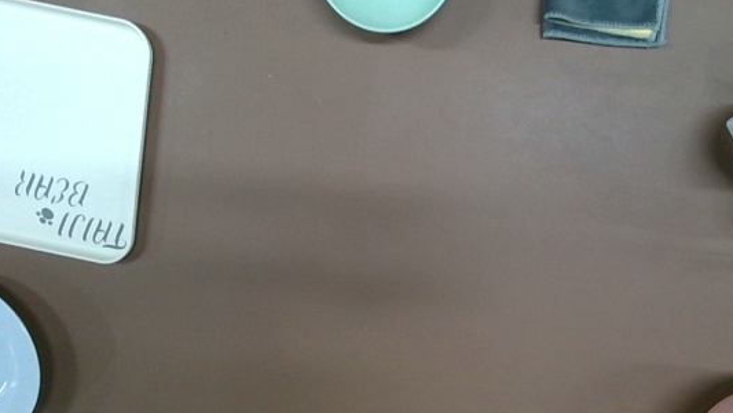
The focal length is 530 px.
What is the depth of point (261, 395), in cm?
62.4
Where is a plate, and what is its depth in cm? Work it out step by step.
Position in the image: (70, 68)
Edge pixels: (51, 252), (74, 9)
Span in pixels = √((74 − 51)² + (252 − 9)²) = 244 px
Physical span ≈ 26.6 cm
Depth = focal length × physical span ÷ span in pixels = 530 × 26.6 ÷ 244 = 57.8 cm
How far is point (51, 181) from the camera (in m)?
0.589
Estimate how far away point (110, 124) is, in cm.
57.5
